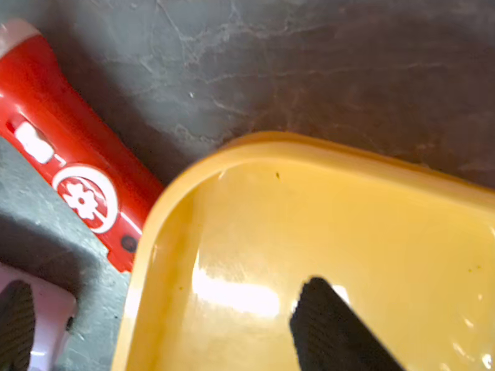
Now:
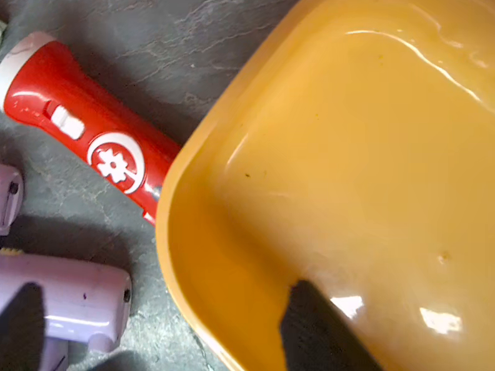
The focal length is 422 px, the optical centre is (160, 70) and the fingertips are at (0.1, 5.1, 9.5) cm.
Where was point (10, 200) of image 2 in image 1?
out of view
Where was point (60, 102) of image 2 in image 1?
[29, 117]
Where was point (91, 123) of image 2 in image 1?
[62, 150]
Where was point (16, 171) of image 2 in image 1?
out of view
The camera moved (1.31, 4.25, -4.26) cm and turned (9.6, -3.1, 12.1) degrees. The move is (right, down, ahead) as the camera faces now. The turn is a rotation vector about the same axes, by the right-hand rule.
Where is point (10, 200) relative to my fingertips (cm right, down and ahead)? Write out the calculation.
In image 1: out of view, so can't triangulate
Depth by eye ≈ 25.2 cm
Right of the camera ≈ -9.0 cm
Down from the camera ≈ 7.2 cm
Offset = (right, down, depth) - fingertips = (-9.0, 7.2, 25.2) - (0.1, 5.1, 9.5) = (-9.1, 2.1, 15.7) cm
Would closing now pinch that exact spot? no
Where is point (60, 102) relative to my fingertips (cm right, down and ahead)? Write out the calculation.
In image 1: (29, 117)
Lens distortion: small
Corrected for the turn = (29, 117) rotated by (-9.6, 3.1, -12.1) degrees = (70, 214)
Parallax in y = 214 - 102 = 112 px
Pixels from centre = 214 - 70 = 144 px
Depth = (focal length × move down - pixels from centre × move ahead) / parallax = (422 × 4.25 - 144 × (-4.26)) / 112 = (1793.5 - (-613.44)) / 112 = 2406.94 / 112 = 21.5 cm
Right of the camera = (x - centre x) × depth / focal length = (60 - 160) × 21.5 / 422 = -5.1 cm
Down from the camera = (y - centre y) × depth / focal length = (102 - 70) × 21.5 / 422 = 1.6 cm
Offset = (right, down, depth) - fingertips = (-5.1, 1.6, 21.5) - (0.1, 5.1, 9.5) = (-5.2, -3.5, 12.0) cm
Would closing now pinch that exact spot? no
